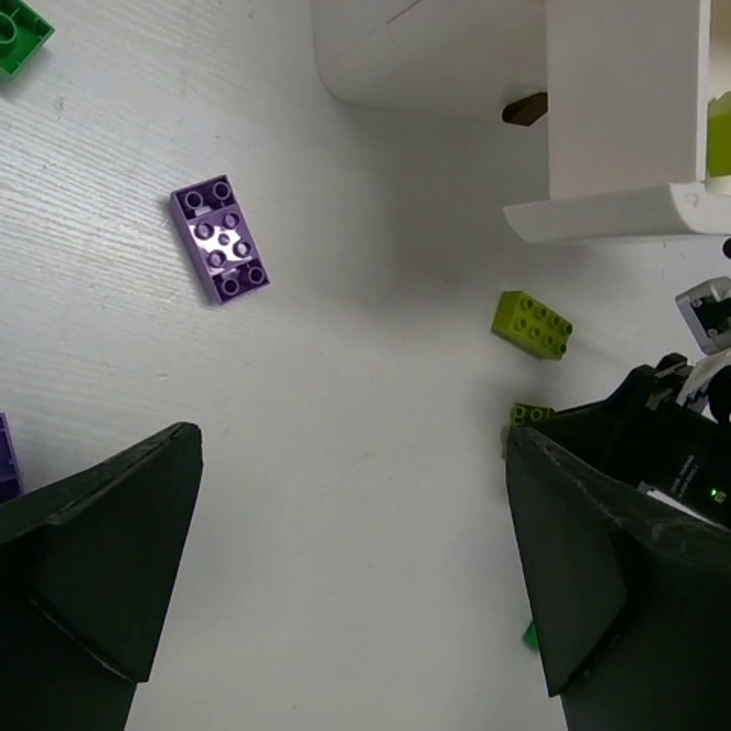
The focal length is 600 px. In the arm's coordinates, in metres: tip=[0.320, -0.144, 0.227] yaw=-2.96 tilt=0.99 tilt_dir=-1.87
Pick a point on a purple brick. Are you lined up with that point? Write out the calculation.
Purple brick: at (220, 239)
Going straight down, the gripper lands at: (141, 387)
Gap right in the picture ≈ 0.037 m
Gap up in the picture ≈ 0.080 m
Picture right, in the arm's axes = (cos(yaw), sin(yaw)) = (cos(-2.96), sin(-2.96)) = (-0.984, -0.181)
Picture up, in the arm's axes = (-sin(yaw), cos(yaw)) = (0.181, -0.984)
Move = gap right × picture right + gap up × picture up = 0.037 × (-0.984, -0.181) + 0.080 × (0.181, -0.984) = (-0.022, -0.085) m
Goal = tip + move = (0.320, -0.144) + (-0.022, -0.085) = (0.298, -0.229) m
Distance to move = √((-0.022)² + (-0.085)²) = 0.088 m
Lined up (within 0.02 m)? 0.088 ≥ 0.02, so no
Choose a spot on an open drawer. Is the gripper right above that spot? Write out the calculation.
Open drawer: at (628, 153)
Going straight down, the gripper lands at: (141, 387)
Gap right in the picture ≈ 0.124 m
Gap up in the picture ≈ 0.093 m
Picture right, in the arm's axes = (cos(yaw), sin(yaw)) = (cos(-2.96), sin(-2.96)) = (-0.984, -0.181)
Picture up, in the arm's axes = (-sin(yaw), cos(yaw)) = (0.181, -0.984)
Move = gap right × picture right + gap up × picture up = 0.124 × (-0.984, -0.181) + 0.093 × (0.181, -0.984) = (-0.105, -0.114) m
Goal = tip + move = (0.320, -0.144) + (-0.105, -0.114) = (0.215, -0.258) m
Distance to move = √((-0.105)² + (-0.114)²) = 0.155 m
Lined up (within 0.02 m)? 0.155 ≥ 0.02, so no
